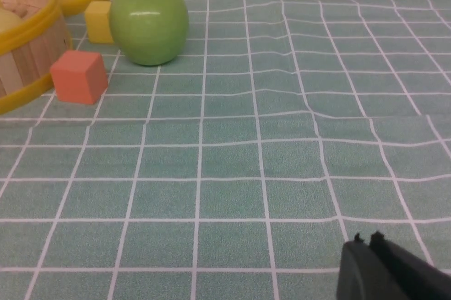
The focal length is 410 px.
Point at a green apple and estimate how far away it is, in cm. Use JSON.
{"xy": [149, 22], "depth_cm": 41.2}
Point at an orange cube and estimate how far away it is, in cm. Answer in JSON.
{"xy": [77, 71], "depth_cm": 38.0}
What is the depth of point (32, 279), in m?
0.261
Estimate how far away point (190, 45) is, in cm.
48.2
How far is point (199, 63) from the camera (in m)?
0.448
